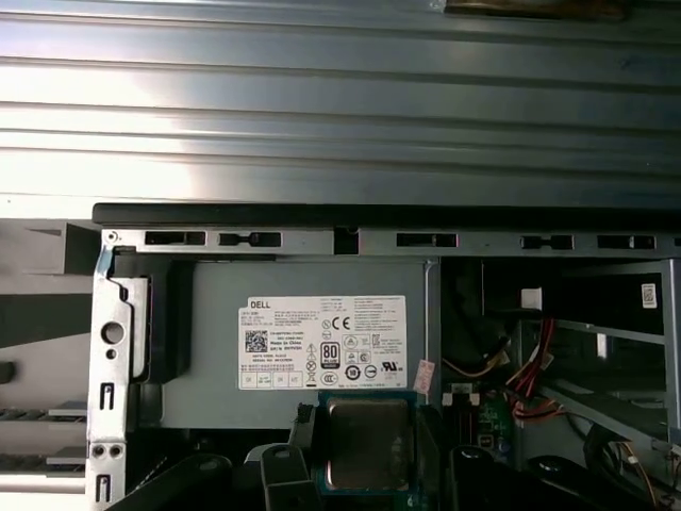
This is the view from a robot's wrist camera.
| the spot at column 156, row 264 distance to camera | 18.7 cm. |
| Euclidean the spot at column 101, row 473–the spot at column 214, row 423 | 4.8 cm. |
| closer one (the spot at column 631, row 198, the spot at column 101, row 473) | The spot at column 101, row 473. |
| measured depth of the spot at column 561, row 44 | 37.1 cm. |
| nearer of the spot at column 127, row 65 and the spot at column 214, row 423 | The spot at column 214, row 423. |
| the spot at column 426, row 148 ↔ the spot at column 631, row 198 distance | 18.6 cm. |
